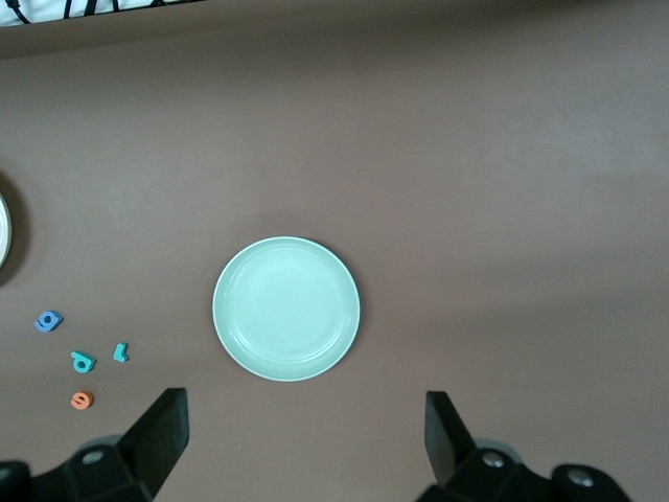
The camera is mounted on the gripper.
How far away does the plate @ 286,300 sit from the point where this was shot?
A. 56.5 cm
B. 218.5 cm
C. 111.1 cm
A
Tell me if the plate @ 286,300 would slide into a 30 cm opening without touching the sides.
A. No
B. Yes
B
